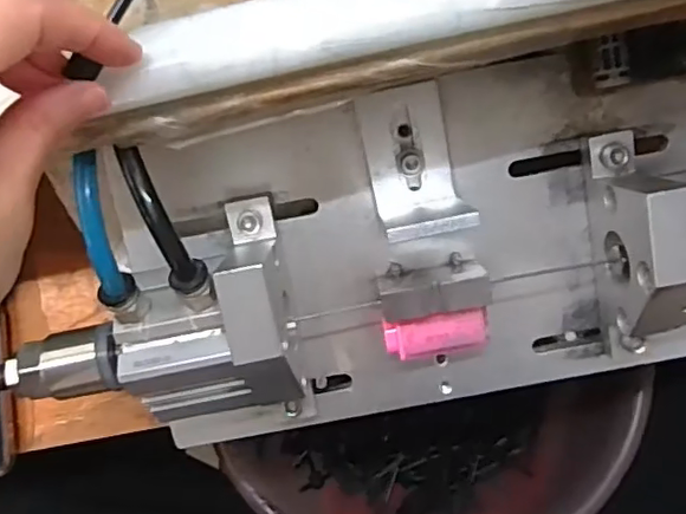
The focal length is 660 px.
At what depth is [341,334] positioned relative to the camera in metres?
0.330

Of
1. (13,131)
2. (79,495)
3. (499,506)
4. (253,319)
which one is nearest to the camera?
(13,131)

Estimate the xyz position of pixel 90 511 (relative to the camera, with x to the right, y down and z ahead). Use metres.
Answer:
(-0.181, 0.183, 0.493)

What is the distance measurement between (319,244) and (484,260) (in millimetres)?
80

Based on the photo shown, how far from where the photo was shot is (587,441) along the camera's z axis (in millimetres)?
553

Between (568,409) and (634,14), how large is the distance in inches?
16.83

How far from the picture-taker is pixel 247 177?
1.021 feet

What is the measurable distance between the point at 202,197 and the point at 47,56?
107mm

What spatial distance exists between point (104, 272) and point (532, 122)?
198 mm

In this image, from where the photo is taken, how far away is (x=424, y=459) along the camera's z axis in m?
0.576

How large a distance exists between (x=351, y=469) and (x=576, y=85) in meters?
0.398

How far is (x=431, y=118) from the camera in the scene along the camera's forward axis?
0.986 feet

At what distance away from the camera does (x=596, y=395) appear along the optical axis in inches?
22.29

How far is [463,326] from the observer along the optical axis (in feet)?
0.996

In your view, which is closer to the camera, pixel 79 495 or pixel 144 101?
pixel 144 101

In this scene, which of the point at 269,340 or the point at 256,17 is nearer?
the point at 256,17

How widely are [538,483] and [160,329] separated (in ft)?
1.343

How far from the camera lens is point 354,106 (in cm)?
30.1

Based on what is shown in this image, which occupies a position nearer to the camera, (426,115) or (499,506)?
(426,115)

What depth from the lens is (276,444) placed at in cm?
57.1

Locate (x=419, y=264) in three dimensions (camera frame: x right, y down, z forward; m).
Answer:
(0.038, 0.003, 0.323)

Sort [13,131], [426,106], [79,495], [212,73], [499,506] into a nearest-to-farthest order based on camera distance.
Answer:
[13,131] → [212,73] → [426,106] → [79,495] → [499,506]

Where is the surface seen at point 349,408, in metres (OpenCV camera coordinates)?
(0.004, 0.075, 0.332)
